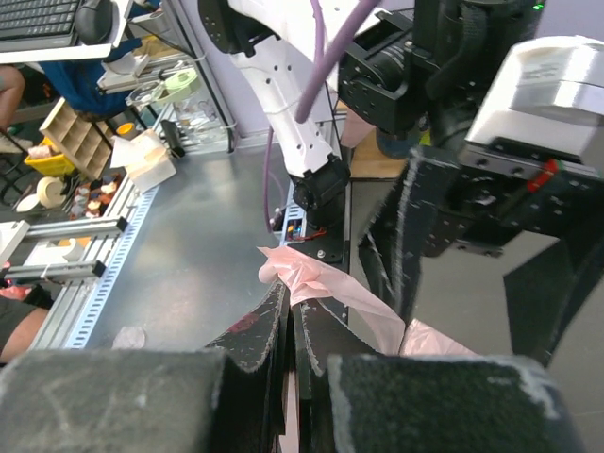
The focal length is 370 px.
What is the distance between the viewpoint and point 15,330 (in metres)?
0.705

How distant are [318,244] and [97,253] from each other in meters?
0.493

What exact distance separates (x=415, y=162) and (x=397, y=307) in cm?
8.0

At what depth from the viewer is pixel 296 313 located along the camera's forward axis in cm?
10.2

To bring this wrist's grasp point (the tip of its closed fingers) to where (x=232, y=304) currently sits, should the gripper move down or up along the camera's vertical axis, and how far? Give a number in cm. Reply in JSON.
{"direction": "down", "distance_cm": 10.7}

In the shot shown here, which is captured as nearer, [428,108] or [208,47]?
[428,108]

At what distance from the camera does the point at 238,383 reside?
0.040 meters

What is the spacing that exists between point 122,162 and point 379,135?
582 mm

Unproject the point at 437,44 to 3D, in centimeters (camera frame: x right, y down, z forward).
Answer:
(8.6, -11.7, 23.2)

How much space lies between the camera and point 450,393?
0.032m

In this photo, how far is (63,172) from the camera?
2.359 metres

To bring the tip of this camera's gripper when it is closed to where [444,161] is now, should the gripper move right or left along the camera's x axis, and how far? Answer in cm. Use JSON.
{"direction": "right", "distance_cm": 7.1}

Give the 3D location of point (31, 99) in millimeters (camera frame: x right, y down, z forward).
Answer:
(-2073, -998, 2803)

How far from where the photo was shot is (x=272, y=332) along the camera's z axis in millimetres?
87

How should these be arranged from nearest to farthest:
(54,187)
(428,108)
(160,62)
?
(428,108) < (160,62) < (54,187)

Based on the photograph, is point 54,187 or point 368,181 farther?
point 54,187

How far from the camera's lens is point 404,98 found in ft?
0.914

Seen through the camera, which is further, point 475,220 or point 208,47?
point 208,47

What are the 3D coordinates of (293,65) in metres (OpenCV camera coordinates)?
(-0.010, -0.217, 0.488)

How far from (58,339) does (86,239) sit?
242 mm

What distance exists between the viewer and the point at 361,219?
679 millimetres

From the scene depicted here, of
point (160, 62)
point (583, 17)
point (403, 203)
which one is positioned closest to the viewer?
point (403, 203)

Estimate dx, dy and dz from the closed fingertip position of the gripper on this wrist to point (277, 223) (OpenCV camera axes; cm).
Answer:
(-4.3, -3.3, 57.2)

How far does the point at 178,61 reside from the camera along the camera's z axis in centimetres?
128.6

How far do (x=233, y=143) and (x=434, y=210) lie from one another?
786 millimetres

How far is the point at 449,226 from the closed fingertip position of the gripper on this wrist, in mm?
126

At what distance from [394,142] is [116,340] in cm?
61.4
